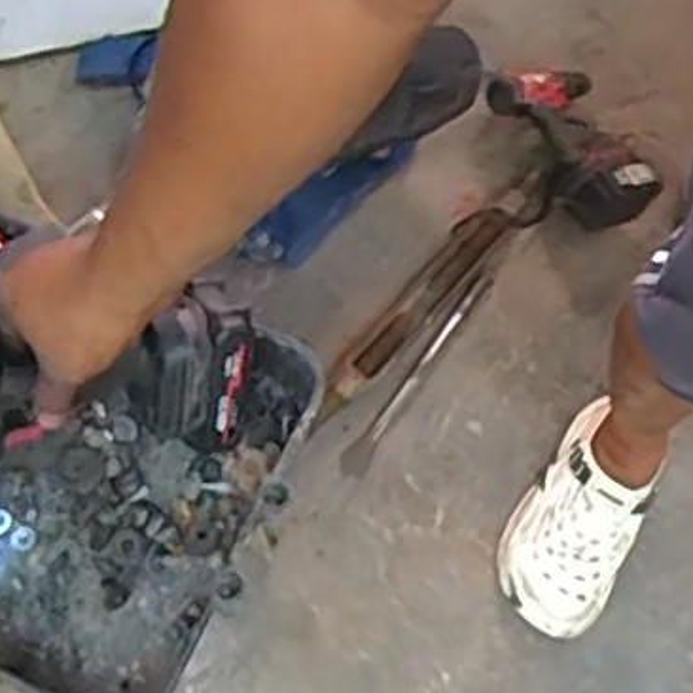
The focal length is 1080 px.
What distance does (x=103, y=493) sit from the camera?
786mm

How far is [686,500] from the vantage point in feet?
4.076

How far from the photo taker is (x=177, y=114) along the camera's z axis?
50.9 centimetres

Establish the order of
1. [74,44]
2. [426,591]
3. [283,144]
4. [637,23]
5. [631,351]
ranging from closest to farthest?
[283,144] < [631,351] < [426,591] < [74,44] < [637,23]

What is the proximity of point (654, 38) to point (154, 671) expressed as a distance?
1.190 meters

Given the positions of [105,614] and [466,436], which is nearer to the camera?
[105,614]

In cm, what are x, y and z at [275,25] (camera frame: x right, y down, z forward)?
(-2.9, -13.2, 44.1)

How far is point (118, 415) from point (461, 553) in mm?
516

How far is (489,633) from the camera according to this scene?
1.168m

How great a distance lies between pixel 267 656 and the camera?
1155 millimetres

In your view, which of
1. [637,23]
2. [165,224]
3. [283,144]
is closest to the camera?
[283,144]

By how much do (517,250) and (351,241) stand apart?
215mm

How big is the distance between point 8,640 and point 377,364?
1.956 feet

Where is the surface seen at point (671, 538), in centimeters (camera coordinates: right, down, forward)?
(37.4, 22.0, 122.6)

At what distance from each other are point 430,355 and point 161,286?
713 mm

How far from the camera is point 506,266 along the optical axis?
135.4 centimetres

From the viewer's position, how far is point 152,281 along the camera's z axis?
0.587m

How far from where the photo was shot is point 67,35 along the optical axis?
1.360 meters

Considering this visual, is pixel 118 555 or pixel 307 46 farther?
pixel 118 555

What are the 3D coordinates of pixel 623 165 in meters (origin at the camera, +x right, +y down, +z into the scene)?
(0.339, -0.221, 1.285)

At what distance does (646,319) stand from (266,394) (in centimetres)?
30.7

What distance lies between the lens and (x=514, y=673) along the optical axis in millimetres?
1154

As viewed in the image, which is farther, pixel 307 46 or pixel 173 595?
pixel 173 595
